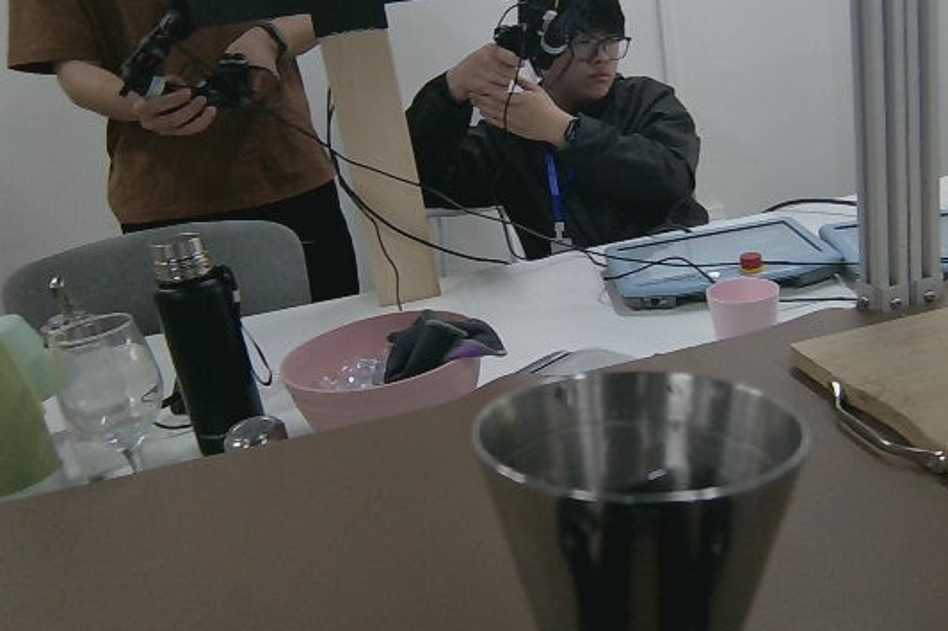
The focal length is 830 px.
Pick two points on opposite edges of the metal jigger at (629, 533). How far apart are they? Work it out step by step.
Physical span ≈ 3.8 cm
Edge pixels: (506, 533), (776, 533)
Span in the image = 776 - 506 = 270 px
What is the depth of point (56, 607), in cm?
47.1
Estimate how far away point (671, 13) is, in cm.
263.0
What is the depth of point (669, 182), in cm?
145.7
